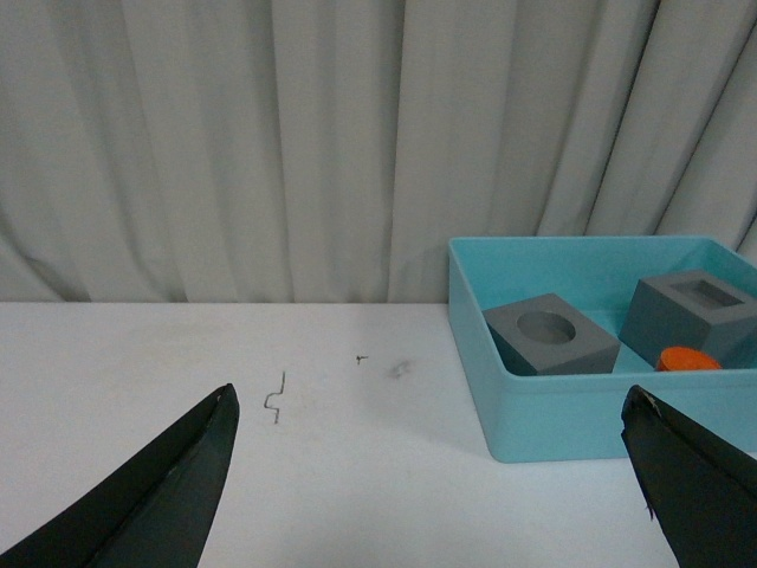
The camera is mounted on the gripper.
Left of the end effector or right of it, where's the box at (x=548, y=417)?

right

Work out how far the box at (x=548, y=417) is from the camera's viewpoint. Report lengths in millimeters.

363mm

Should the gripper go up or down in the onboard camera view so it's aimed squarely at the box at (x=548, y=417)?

down

